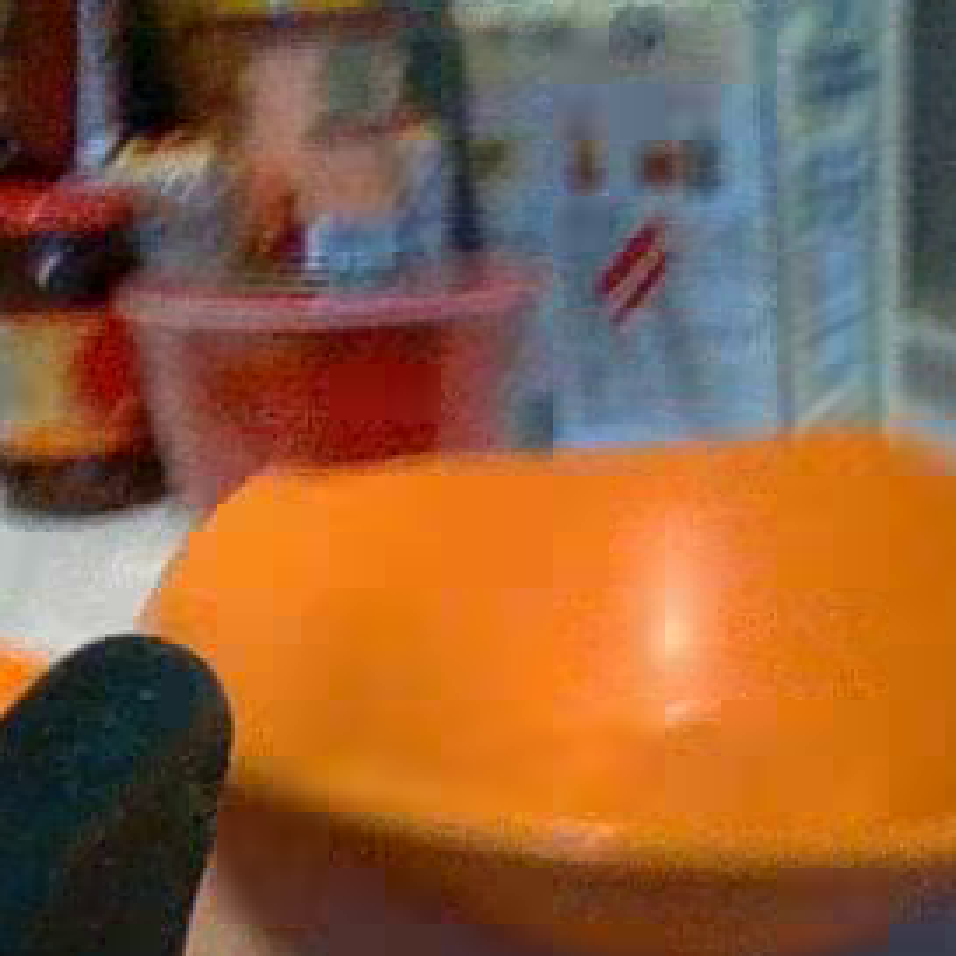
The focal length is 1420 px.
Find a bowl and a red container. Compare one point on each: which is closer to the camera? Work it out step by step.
Bowl: at (681, 712), depth: about 31.0 cm
Red container: at (260, 379), depth: about 40.1 cm
Compare the depths: 31.0 < 40.1
Closer to the camera: bowl
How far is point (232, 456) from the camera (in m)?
0.418
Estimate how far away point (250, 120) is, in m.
0.427
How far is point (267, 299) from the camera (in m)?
0.400
